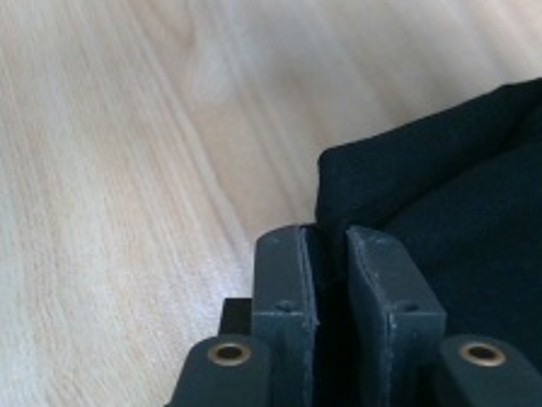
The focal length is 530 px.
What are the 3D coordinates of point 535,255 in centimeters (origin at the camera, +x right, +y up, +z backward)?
(7.0, -1.4, -13.7)

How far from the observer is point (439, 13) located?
21.2 cm

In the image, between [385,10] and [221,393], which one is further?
[385,10]

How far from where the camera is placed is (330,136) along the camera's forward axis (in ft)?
0.596

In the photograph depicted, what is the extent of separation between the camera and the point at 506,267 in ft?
0.446

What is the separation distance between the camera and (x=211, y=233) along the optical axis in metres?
0.162

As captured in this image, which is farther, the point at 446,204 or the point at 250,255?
the point at 250,255

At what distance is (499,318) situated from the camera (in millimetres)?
131

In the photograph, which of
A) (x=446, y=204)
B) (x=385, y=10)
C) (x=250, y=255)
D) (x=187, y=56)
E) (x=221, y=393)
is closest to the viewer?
(x=221, y=393)

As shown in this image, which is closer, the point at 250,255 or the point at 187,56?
the point at 250,255

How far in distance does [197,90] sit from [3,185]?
0.225 ft

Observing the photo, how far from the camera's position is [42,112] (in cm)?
17.2

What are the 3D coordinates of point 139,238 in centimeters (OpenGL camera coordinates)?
(-3.9, -1.1, -15.8)

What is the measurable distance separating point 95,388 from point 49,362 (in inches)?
0.57

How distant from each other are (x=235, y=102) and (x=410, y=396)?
0.422 ft

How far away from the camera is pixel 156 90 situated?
181 millimetres

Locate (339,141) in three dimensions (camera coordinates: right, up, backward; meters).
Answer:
(0.024, 0.021, -0.181)

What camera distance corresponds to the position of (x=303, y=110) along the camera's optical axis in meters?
0.185

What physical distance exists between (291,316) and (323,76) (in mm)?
132

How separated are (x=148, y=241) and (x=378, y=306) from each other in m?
0.097

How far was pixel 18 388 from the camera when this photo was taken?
13.6cm

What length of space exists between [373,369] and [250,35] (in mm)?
149

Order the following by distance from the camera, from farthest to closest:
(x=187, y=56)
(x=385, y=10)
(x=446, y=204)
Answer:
1. (x=385, y=10)
2. (x=187, y=56)
3. (x=446, y=204)
